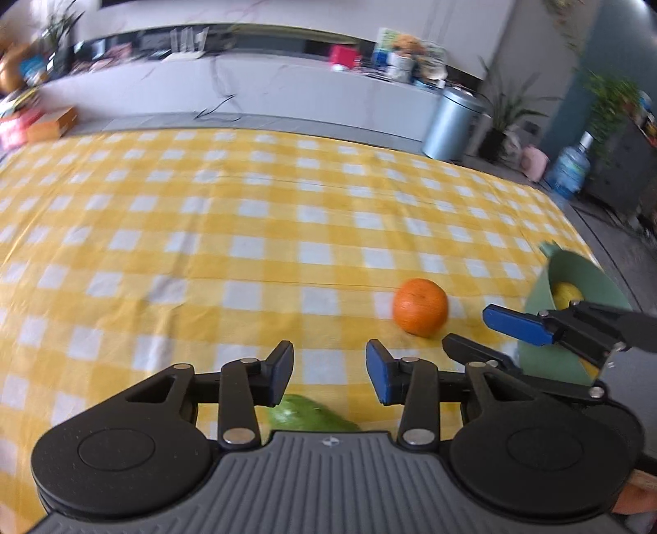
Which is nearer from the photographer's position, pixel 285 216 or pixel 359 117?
pixel 285 216

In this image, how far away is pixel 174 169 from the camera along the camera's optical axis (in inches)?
13.17

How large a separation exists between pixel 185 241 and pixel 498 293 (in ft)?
1.09

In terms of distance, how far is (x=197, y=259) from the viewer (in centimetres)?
25.3

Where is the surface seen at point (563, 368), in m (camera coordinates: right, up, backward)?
(0.177, -0.071, -0.174)

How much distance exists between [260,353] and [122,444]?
0.17 m

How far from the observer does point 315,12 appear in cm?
122.2

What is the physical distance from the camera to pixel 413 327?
231 millimetres

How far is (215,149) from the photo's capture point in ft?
1.24

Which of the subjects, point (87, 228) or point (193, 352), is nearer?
point (193, 352)

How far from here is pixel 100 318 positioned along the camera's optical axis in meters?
0.19

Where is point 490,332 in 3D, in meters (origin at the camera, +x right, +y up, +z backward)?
(0.158, -0.057, -0.269)

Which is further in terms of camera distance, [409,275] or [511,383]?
[409,275]

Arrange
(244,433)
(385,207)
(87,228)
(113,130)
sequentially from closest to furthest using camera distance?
(244,433)
(87,228)
(385,207)
(113,130)

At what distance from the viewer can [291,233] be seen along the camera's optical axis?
30.0 centimetres

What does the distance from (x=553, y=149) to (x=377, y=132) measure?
67.40 inches

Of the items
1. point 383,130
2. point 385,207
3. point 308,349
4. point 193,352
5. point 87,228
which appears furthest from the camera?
point 383,130

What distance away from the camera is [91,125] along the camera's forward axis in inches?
46.16

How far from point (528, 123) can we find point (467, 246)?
91.60 inches

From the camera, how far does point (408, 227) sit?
0.35 metres

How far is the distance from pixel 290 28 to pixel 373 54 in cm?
50.9

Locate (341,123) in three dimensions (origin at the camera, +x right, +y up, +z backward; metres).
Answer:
(0.063, 0.831, -1.542)

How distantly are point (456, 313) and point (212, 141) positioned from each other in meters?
0.39
